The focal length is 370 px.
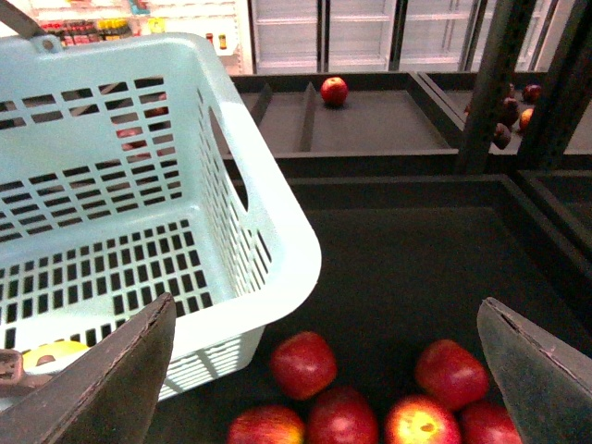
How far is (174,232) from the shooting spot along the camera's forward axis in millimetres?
425

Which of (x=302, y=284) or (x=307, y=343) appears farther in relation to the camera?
(x=307, y=343)

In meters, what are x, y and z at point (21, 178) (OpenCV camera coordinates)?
(-0.263, -0.046, 0.350)

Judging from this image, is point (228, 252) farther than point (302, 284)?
Yes

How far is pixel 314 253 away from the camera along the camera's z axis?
0.189 metres

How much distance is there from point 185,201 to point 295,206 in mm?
266

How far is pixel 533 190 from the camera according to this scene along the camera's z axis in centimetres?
73.8

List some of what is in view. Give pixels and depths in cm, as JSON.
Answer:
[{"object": "upright post", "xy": [499, 83], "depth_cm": 69.3}]

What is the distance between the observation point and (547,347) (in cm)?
7.7

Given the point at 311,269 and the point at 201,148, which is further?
the point at 201,148

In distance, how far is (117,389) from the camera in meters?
0.072

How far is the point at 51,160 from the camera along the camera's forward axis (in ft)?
1.149

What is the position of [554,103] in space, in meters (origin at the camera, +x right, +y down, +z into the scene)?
(0.510, -0.244, 0.720)

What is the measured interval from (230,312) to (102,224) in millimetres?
321

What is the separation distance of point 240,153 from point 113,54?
0.171 m

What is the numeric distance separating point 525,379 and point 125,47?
1.166ft

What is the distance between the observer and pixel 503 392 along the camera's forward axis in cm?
8.9

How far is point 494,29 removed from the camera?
0.653 metres
